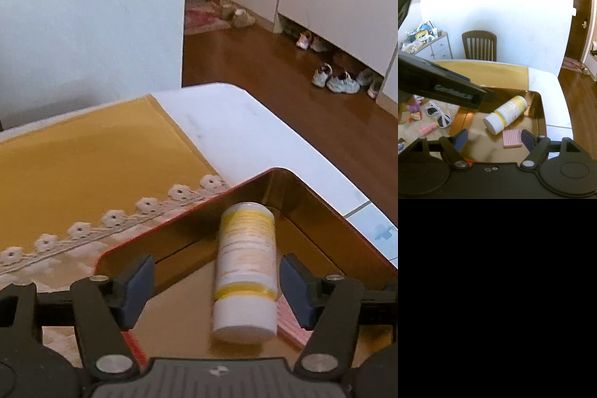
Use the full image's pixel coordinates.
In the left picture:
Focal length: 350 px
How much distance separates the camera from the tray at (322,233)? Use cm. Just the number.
29.0

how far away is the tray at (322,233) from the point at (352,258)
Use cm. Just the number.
3.5

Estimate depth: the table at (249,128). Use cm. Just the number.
43.0

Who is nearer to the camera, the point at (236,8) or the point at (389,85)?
point at (389,85)

